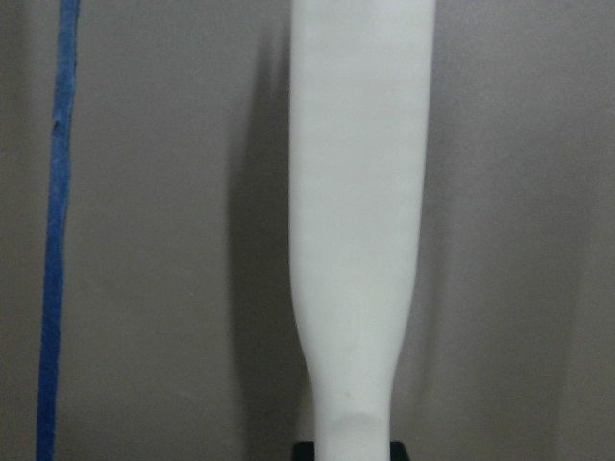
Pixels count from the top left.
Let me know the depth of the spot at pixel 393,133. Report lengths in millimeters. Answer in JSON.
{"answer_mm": 91}
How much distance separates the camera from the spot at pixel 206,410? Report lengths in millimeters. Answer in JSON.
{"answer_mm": 227}
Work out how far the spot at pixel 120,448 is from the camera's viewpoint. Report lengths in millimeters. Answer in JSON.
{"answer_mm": 229}
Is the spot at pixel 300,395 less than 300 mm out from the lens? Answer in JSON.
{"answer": true}
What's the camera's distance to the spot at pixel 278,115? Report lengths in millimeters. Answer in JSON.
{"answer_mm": 214}
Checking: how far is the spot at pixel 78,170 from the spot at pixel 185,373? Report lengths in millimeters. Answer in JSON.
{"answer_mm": 114}
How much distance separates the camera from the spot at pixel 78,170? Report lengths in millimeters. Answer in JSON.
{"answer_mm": 217}
